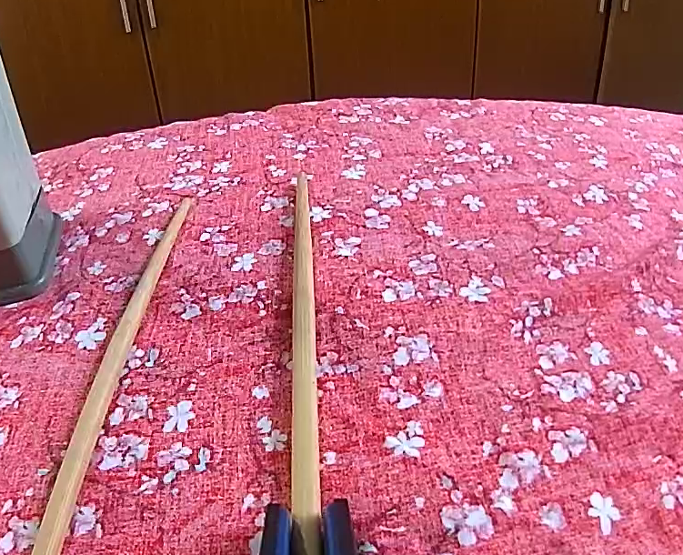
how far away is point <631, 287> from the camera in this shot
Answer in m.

0.197 metres.

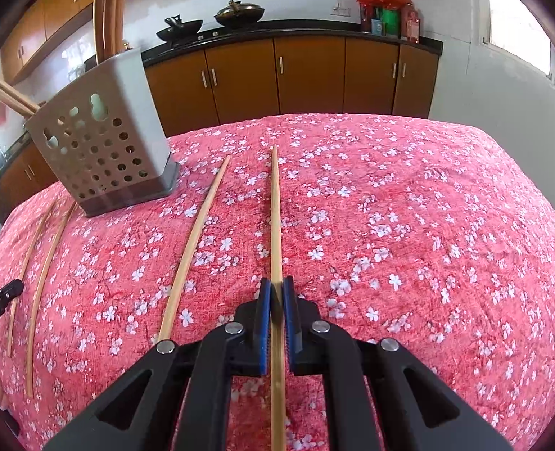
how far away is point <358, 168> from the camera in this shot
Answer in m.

0.208 metres.

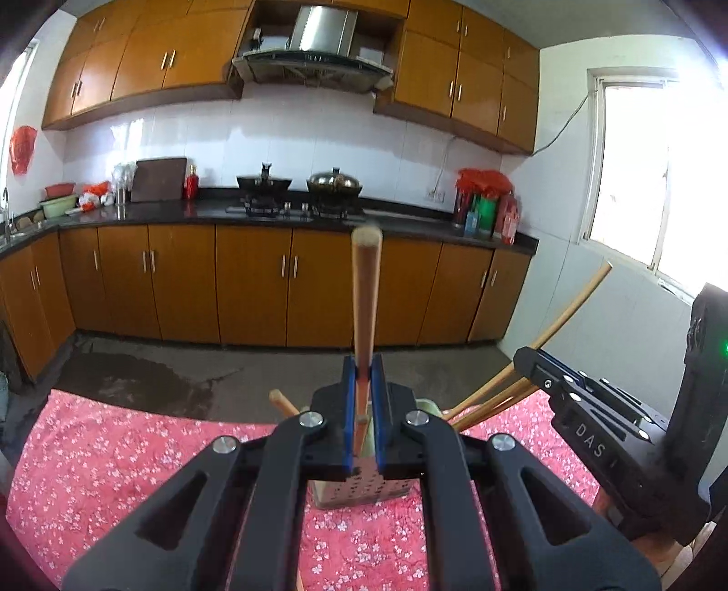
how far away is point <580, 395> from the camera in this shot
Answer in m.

0.114 metres.

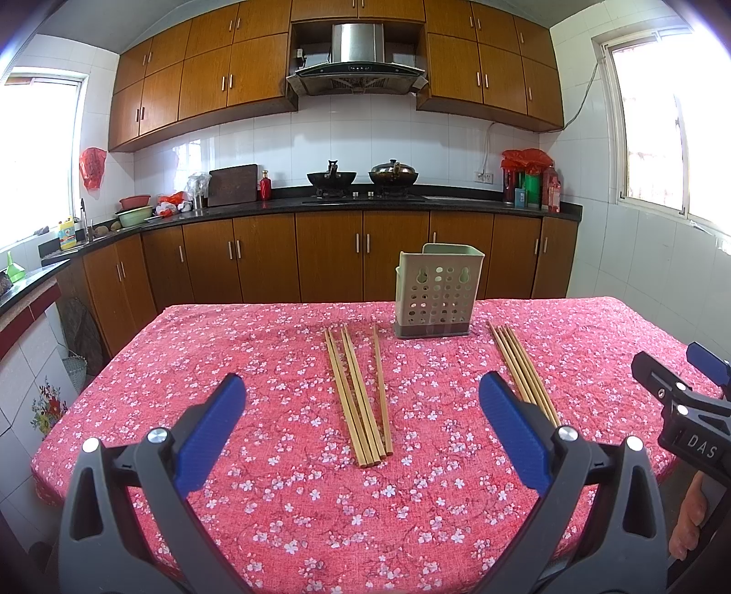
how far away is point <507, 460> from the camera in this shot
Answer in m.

0.227 metres.

